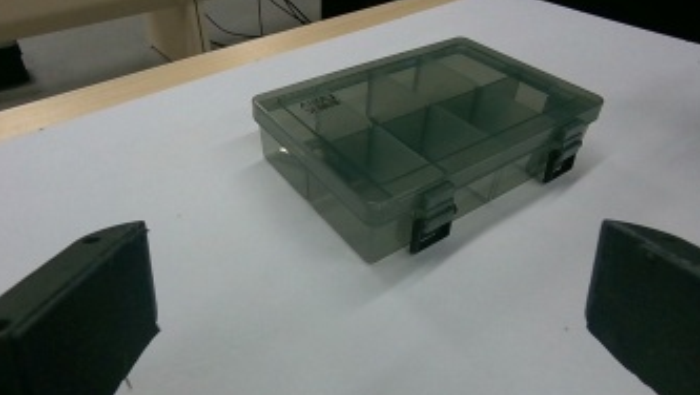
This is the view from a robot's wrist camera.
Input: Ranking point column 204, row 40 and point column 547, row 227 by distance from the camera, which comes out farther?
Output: point column 204, row 40
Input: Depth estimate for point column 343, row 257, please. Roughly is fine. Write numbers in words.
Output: twenty-five centimetres
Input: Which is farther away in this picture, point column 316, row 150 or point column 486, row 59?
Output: point column 486, row 59
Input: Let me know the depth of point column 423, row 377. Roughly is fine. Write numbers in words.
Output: twenty centimetres
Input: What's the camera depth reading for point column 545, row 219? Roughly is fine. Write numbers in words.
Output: twenty-nine centimetres
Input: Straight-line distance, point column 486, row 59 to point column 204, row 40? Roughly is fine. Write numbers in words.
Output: one hundred fifty-six centimetres
